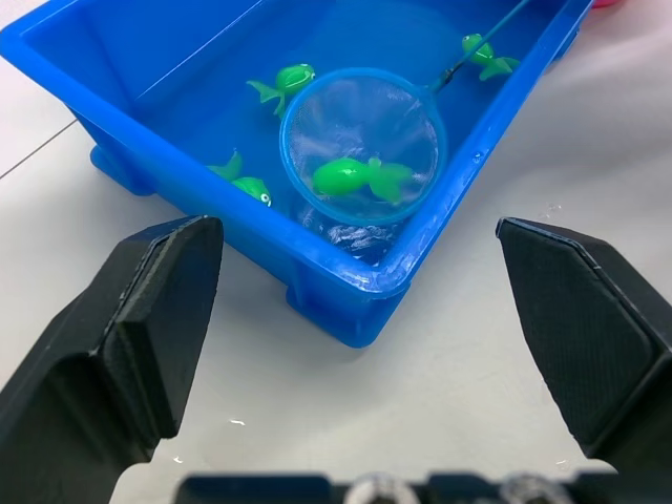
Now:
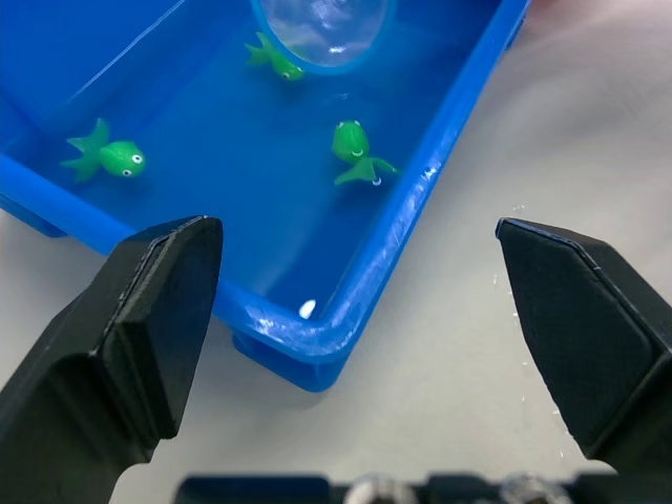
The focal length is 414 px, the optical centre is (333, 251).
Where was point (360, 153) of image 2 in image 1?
moved
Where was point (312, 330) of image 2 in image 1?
moved
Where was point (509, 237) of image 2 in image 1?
on the gripper
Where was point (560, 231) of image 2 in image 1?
on the gripper
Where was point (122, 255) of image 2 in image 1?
on the gripper
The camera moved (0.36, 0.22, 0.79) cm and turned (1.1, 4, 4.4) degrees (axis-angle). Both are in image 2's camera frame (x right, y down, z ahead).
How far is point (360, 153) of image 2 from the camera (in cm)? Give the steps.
In image 1: it moved, so can't triangulate
Estimated depth ≈ 19.4 cm
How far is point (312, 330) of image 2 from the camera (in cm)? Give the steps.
In image 1: it moved, so can't triangulate
Estimated depth ≈ 10.5 cm
